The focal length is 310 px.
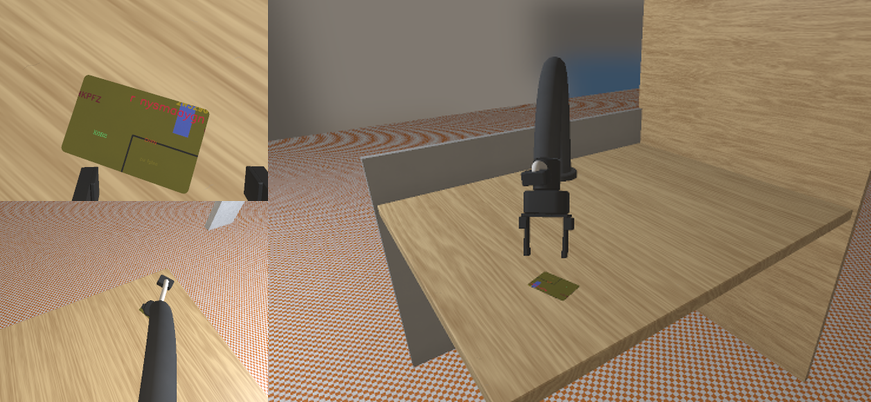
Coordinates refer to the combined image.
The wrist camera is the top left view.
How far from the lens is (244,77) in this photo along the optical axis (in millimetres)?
198

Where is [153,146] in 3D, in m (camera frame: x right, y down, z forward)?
(0.012, 0.029, 0.199)

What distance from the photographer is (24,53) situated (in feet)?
0.71

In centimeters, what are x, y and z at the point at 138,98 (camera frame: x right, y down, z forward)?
(0.3, -0.1, 20.3)

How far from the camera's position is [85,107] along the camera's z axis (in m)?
0.21

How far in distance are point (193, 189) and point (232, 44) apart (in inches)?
3.75

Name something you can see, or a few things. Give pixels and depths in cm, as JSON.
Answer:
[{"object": "card", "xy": [136, 132], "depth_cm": 20.1}]

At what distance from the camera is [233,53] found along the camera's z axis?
0.20 metres

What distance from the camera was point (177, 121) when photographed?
19.9cm

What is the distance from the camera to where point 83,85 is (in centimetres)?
20.8

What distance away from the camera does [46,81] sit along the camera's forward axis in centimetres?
21.2

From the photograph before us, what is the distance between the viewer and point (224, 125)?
19.7 cm
